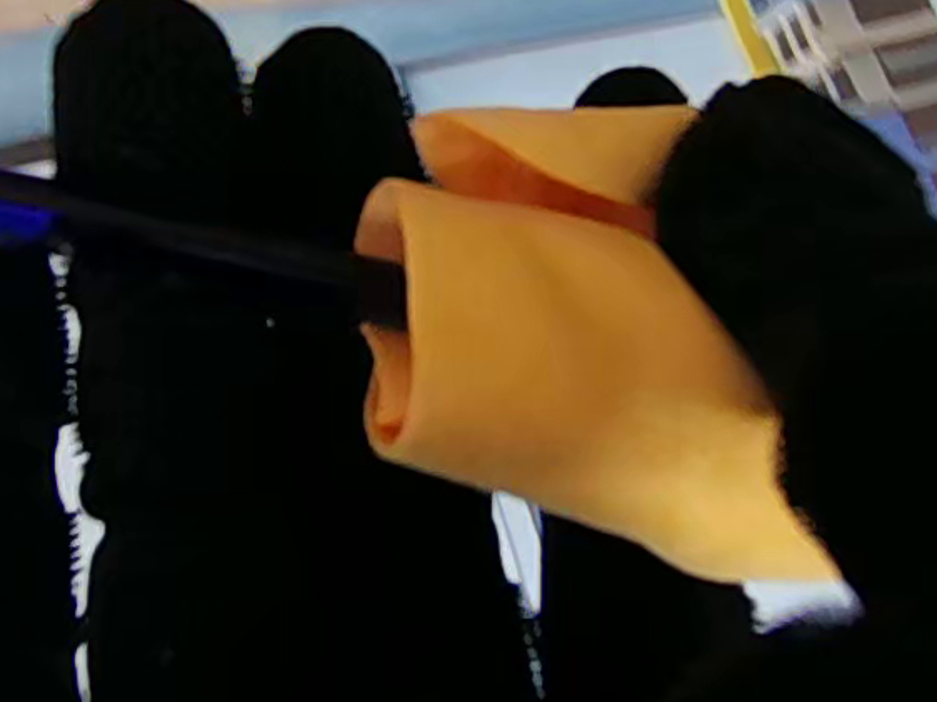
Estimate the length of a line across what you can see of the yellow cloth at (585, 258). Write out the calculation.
Physical size: about 4.0 cm
Opposite edges: (577, 110), (602, 529)
Size in the image = sqrt((602 - 577)^2 + (529 - 110)^2) = 420 px
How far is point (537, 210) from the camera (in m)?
0.085
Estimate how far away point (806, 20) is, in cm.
40.6
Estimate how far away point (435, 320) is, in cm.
7.5
